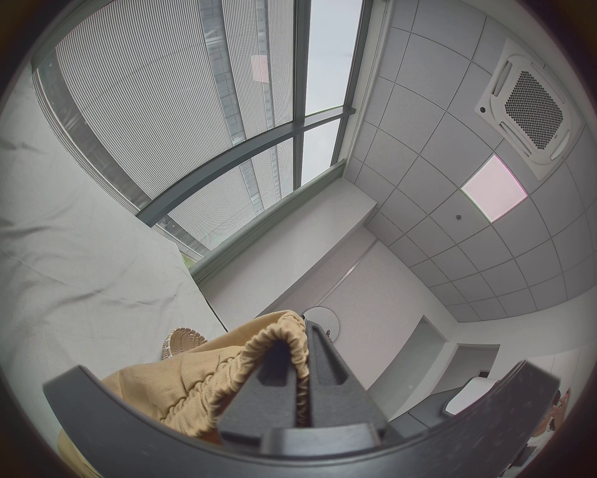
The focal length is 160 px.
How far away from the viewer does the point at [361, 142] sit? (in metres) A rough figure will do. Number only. 1.9
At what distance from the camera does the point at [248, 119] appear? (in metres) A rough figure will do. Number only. 1.1
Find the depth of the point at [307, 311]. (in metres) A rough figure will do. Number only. 2.5
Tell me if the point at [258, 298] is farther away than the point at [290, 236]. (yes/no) no
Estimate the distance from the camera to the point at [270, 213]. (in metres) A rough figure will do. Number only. 2.0
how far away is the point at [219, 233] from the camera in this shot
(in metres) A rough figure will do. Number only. 1.7
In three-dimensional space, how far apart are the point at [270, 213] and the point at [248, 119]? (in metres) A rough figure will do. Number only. 1.1
